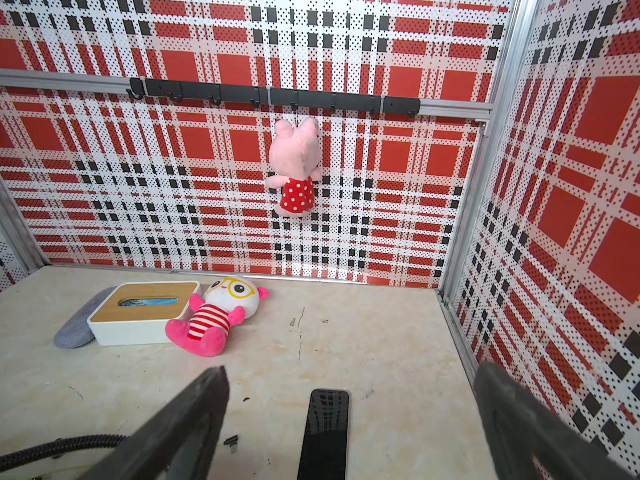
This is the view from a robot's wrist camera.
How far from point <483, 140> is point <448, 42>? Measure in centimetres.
Estimated: 20 centimetres.
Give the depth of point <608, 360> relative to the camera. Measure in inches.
Around 11 inches.
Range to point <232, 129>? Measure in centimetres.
That's 66 centimetres.
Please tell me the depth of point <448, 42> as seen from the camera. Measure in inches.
That's 20 inches.
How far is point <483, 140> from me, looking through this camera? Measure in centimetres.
57 centimetres or so.
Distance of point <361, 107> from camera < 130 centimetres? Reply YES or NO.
YES
